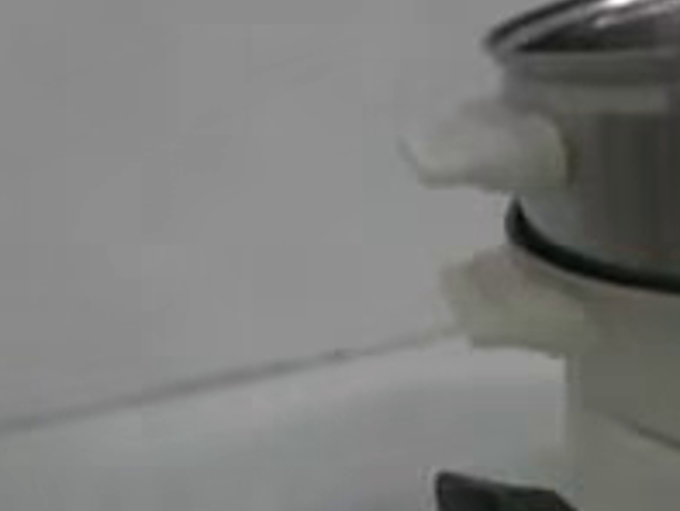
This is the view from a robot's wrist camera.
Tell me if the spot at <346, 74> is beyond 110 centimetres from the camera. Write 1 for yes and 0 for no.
0

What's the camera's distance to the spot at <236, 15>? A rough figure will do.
71 centimetres

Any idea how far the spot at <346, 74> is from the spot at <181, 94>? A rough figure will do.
11 centimetres

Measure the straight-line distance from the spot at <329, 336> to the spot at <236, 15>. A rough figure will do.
22 centimetres

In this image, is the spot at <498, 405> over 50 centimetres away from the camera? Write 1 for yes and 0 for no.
1

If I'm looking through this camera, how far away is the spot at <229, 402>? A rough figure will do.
73 centimetres

